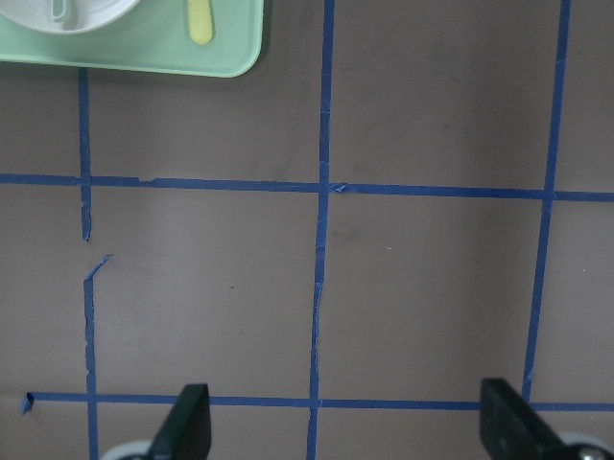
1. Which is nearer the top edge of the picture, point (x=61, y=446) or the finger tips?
The finger tips are closer to the top edge than point (x=61, y=446).
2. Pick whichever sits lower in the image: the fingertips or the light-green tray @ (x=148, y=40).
In the image, the fingertips appear lower than the light-green tray @ (x=148, y=40).
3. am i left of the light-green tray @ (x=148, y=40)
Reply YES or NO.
NO
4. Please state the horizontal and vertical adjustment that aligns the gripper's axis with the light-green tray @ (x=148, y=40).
It's 17.4 centimetres to the left and 21.7 centimetres up.
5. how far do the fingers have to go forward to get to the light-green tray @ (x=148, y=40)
30.1 centimetres ahead.
